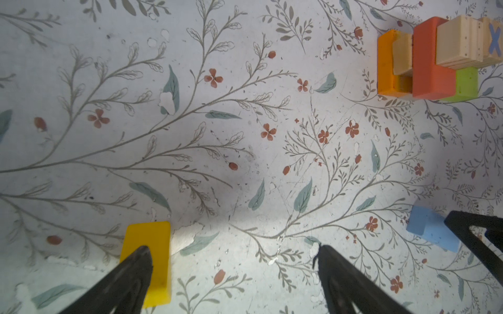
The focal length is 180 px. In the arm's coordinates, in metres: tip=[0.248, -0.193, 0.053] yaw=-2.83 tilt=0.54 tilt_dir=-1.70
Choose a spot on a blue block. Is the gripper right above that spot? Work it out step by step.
Blue block: pixel (427, 226)
Spot straight below the gripper: (219, 223)
Offset right in the image ~ 0.220 m
Offset up in the image ~ -0.019 m
Image right, in the arm's axes = (cos(yaw), sin(yaw)) = (cos(-2.83), sin(-2.83)) = (-0.952, -0.307)
Image up, in the arm's axes = (-sin(yaw), cos(yaw)) = (0.307, -0.952)
Move = offset right * image right + offset up * image up = 0.220 * (-0.952, -0.307) + (-0.019) * (0.307, -0.952) = (-0.215, -0.049) m
Target = tip + move = (0.248, -0.193) + (-0.215, -0.049) = (0.033, -0.242) m
Distance to move = sqrt((-0.215)**2 + (-0.049)**2) = 0.221 m
Lined up (within 0.02 m)? 0.221 >= 0.02, so no
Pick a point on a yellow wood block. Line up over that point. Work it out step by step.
Yellow wood block: pixel (402, 45)
Spot straight below the gripper: (219, 223)
Offset right in the image ~ 0.172 m
Offset up in the image ~ 0.148 m
Image right, in the arm's axes = (cos(yaw), sin(yaw)) = (cos(-2.83), sin(-2.83)) = (-0.952, -0.307)
Image up, in the arm's axes = (-sin(yaw), cos(yaw)) = (0.307, -0.952)
Move = offset right * image right + offset up * image up = 0.172 * (-0.952, -0.307) + 0.148 * (0.307, -0.952) = (-0.118, -0.194) m
Target = tip + move = (0.248, -0.193) + (-0.118, -0.194) = (0.130, -0.387) m
Distance to move = sqrt((-0.118)**2 + (-0.194)**2) = 0.227 m
Already lined up (within 0.02 m)? 0.227 >= 0.02, so no
